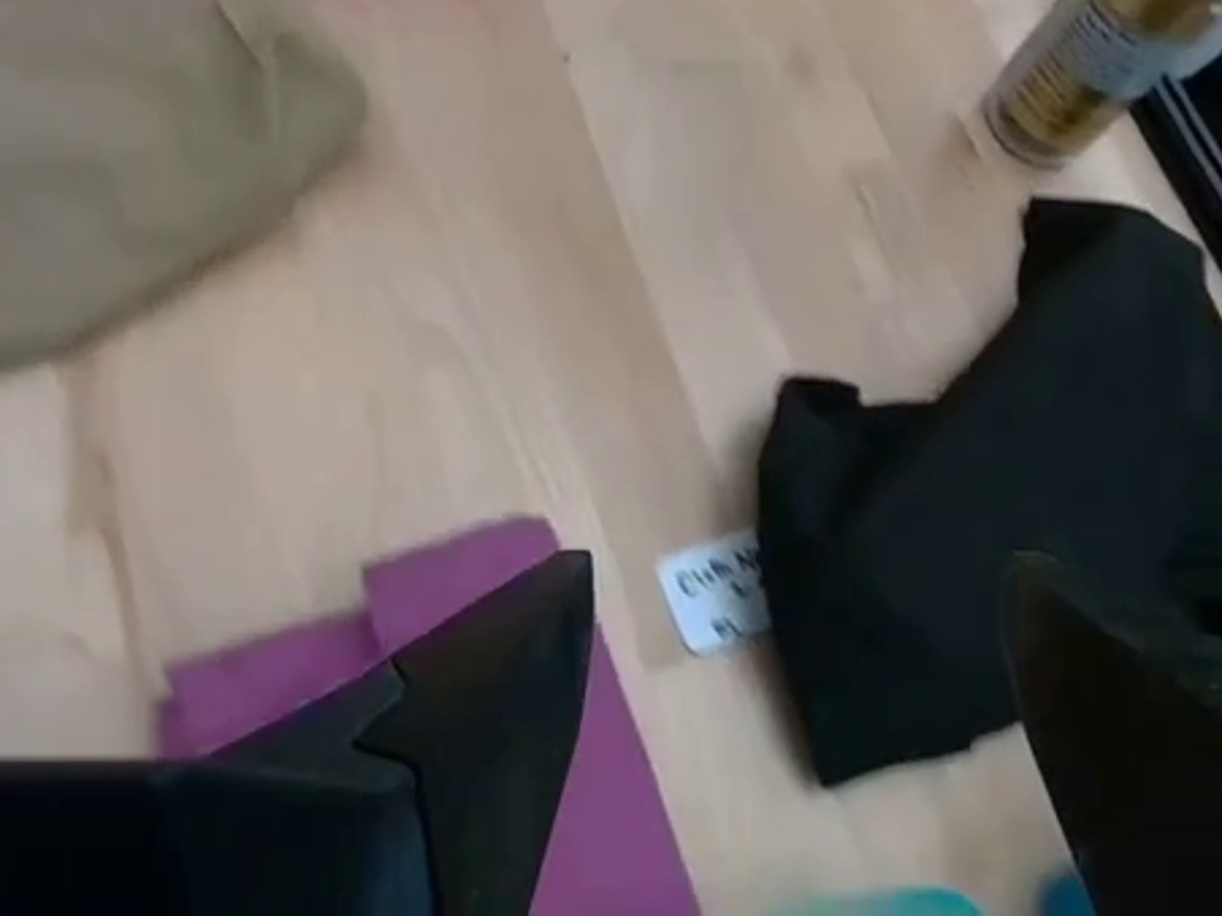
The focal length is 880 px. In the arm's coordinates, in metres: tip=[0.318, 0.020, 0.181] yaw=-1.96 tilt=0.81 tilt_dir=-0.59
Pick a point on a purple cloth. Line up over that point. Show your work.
Purple cloth: at (605, 822)
Spot straight below the gripper: (633, 732)
Gap right in the picture: about -0.007 m
Gap up in the picture: about -0.026 m
Picture right, in the arm's axes = (cos(yaw), sin(yaw)) = (cos(-1.96), sin(-1.96)) = (-0.379, -0.925)
Picture up, in the arm's axes = (-sin(yaw), cos(yaw)) = (0.925, -0.379)
Move = gap right * picture right + gap up * picture up = -0.007 * (-0.379, -0.925) + (-0.026) * (0.925, -0.379) = (-0.021, 0.016) m
Target = tip + move = (0.318, 0.020) + (-0.021, 0.016) = (0.297, 0.036) m
Distance to move = sqrt((-0.021)^2 + 0.016^2) = 0.026 m
Already lined up (within 0.02 m)? 0.026 >= 0.02, so no
